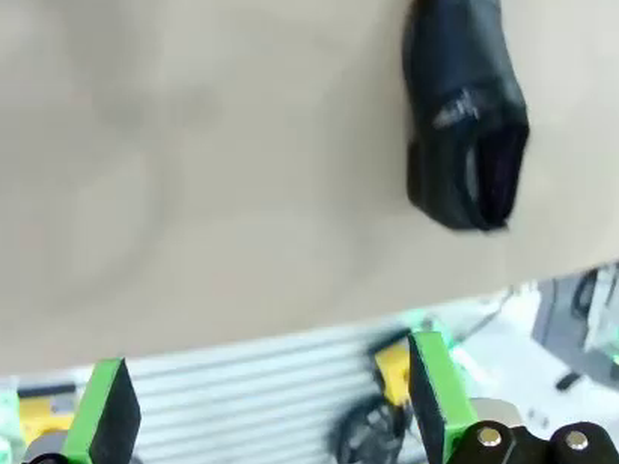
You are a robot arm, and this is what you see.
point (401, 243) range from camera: 552 mm
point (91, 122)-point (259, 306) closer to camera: point (91, 122)
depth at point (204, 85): 405 mm
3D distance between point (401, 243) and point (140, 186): 269 mm
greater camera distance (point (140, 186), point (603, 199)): point (603, 199)
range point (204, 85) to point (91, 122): 91 mm
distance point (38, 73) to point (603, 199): 703 mm
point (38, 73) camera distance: 347 mm
